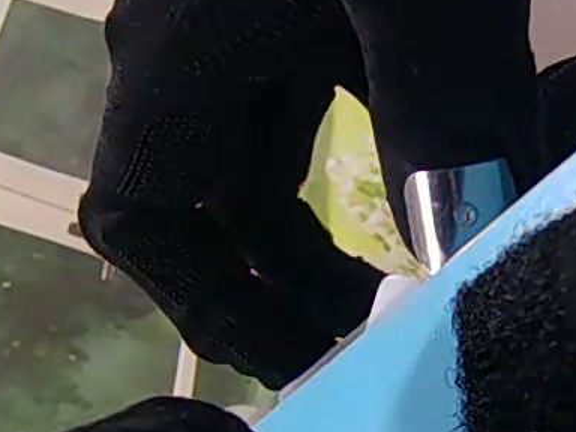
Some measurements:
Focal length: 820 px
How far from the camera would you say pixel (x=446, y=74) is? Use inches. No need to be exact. The depth is 5in.
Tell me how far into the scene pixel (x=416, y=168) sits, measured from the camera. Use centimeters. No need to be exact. 12cm.
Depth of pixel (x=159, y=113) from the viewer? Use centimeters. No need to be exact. Roughly 17cm.
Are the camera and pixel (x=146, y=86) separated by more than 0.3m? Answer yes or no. No.
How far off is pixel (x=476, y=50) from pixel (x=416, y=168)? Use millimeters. Approximately 19mm.
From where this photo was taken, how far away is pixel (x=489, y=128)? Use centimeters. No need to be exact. The camera is 12cm from pixel (x=489, y=128).
